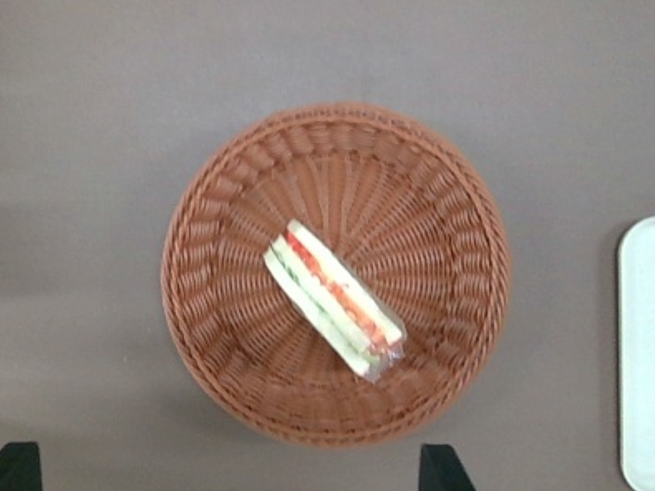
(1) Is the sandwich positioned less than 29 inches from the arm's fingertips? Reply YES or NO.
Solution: YES.
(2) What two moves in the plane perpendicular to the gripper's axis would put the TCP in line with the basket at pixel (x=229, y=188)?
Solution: 1.3 inches to the left and 1.4 inches up.
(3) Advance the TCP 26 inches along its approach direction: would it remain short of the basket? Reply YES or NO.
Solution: NO.
